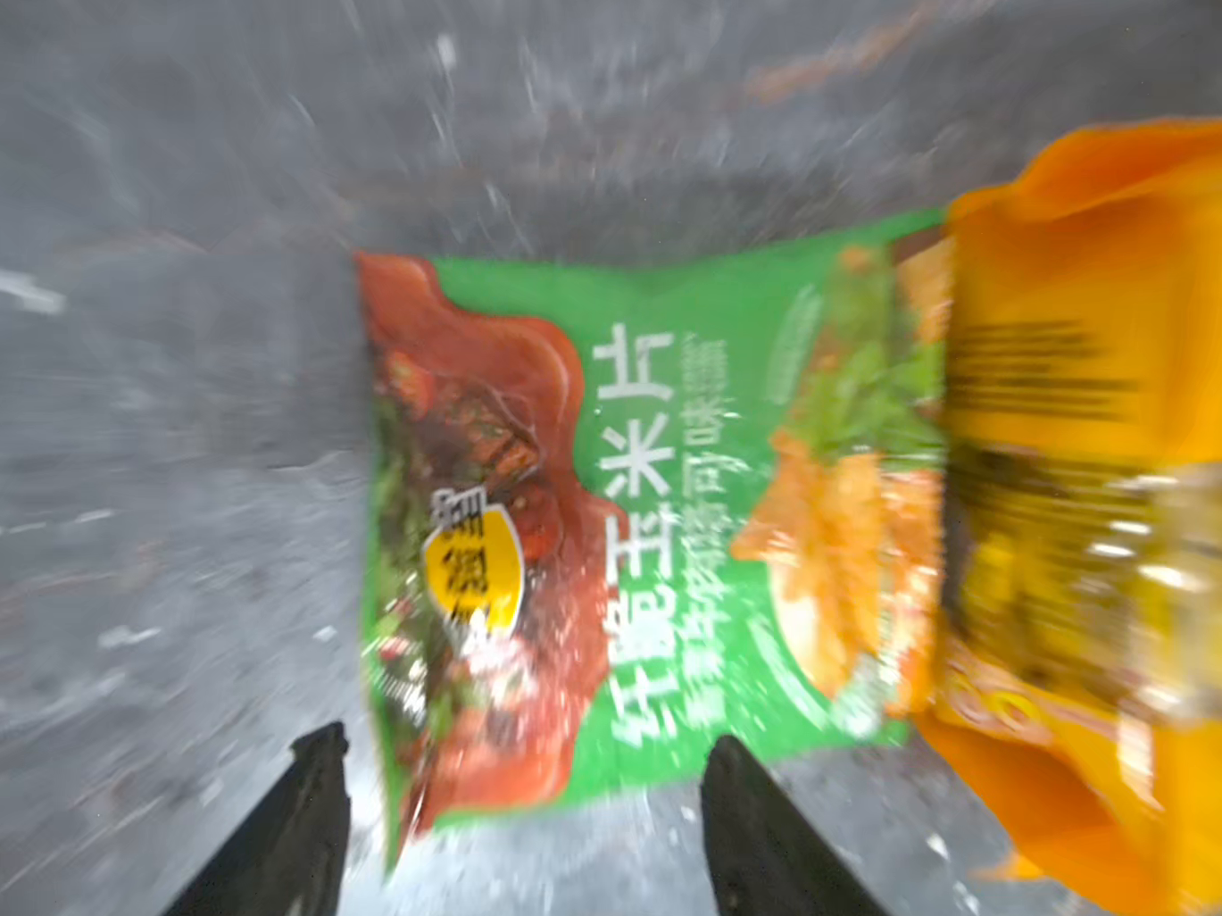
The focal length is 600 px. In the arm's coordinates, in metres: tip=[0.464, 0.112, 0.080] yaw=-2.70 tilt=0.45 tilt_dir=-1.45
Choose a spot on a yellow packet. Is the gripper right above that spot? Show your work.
Yellow packet: pixel (1176, 713)
Going straight down, the gripper lands at: (502, 667)
Offset right in the picture ~ 0.125 m
Offset up in the picture ~ -0.004 m
Picture right, in the arm's axes = (cos(yaw), sin(yaw)) = (cos(-2.70), sin(-2.70)) = (-0.904, -0.427)
Picture up, in the arm's axes = (-sin(yaw), cos(yaw)) = (0.427, -0.904)
Move = offset right * picture right + offset up * picture up = 0.125 * (-0.904, -0.427) + (-0.004) * (0.427, -0.904) = (-0.115, -0.050) m
New position = tip + move = (0.464, 0.112) + (-0.115, -0.050) = (0.349, 0.062) m
Distance to move = sqrt((-0.115)**2 + (-0.050)**2) = 0.125 m
Lined up (within 0.02 m)? 0.125 >= 0.02, so no
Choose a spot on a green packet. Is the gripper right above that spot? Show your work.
Green packet: pixel (652, 576)
Going straight down, the gripper lands at: (502, 667)
Offset right in the picture ~ 0.033 m
Offset up in the picture ~ 0.016 m
Picture right, in the arm's axes = (cos(yaw), sin(yaw)) = (cos(-2.70), sin(-2.70)) = (-0.904, -0.427)
Picture up, in the arm's axes = (-sin(yaw), cos(yaw)) = (0.427, -0.904)
Move = offset right * picture right + offset up * picture up = 0.033 * (-0.904, -0.427) + 0.016 * (0.427, -0.904) = (-0.023, -0.029) m
New position = tip + move = (0.464, 0.112) + (-0.023, -0.029) = (0.441, 0.083) m
Distance to move = sqrt((-0.023)**2 + (-0.029)**2) = 0.037 m
Lined up (within 0.02 m)? 0.037 >= 0.02, so no
